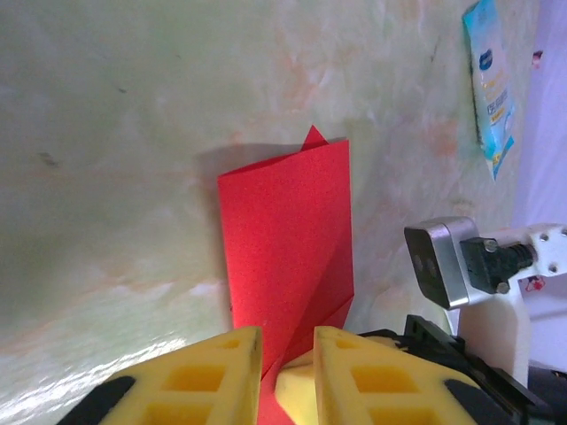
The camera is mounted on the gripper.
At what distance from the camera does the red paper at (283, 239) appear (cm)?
About 16.8 centimeters
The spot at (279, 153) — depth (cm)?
About 16.1 centimeters
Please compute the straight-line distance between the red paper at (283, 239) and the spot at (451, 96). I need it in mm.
About 232 millimeters
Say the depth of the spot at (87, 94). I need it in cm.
About 10.1 centimeters
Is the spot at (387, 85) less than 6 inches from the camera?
No
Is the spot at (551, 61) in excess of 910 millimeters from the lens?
No
